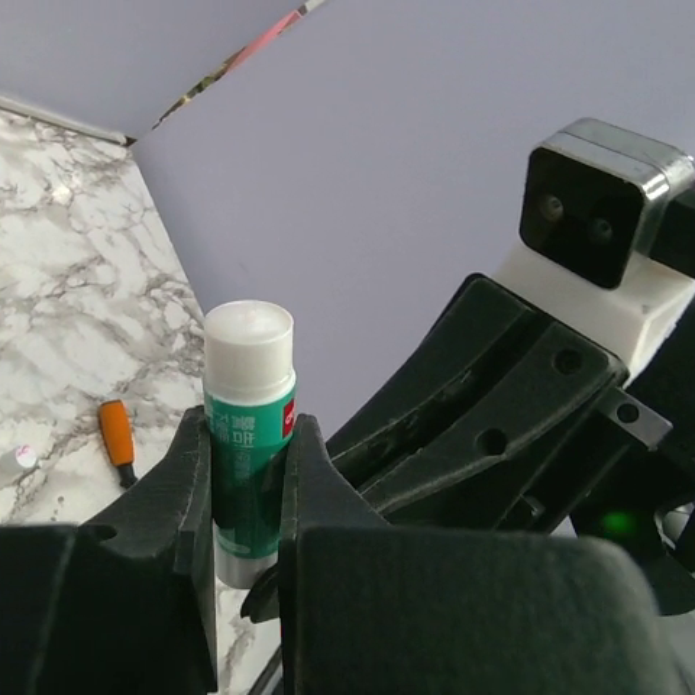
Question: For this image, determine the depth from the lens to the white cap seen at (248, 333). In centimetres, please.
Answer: 11.1 cm

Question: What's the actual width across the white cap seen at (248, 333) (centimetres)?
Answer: 1.7 cm

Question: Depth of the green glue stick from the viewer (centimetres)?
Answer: 11.1 cm

